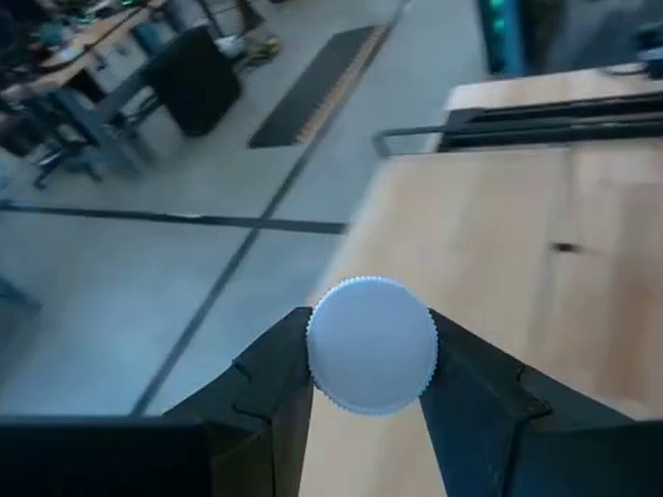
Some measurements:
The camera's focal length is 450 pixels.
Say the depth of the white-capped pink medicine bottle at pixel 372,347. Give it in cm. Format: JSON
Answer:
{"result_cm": 8.7}
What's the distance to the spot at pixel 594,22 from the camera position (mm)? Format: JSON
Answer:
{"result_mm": 2042}
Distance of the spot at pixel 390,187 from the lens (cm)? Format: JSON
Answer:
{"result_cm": 48.4}
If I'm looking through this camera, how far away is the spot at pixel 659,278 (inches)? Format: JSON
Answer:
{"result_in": 17.9}
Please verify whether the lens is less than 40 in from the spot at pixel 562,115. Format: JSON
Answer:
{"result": true}
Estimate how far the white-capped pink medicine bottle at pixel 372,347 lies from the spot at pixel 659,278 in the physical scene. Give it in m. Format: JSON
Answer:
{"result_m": 0.492}
